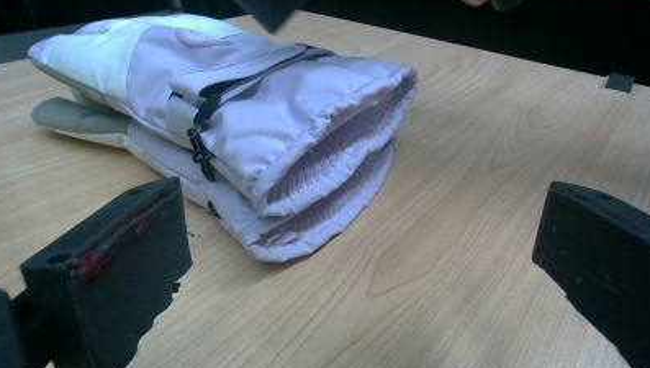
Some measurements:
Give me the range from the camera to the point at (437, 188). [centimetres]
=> 21.1 cm.
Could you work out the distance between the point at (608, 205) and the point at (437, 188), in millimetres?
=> 139 mm.
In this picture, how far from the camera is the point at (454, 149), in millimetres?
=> 246 mm.
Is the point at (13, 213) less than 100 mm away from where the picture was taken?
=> Nope.
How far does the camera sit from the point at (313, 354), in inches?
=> 5.2 in.
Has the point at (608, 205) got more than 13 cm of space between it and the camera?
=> Nope.
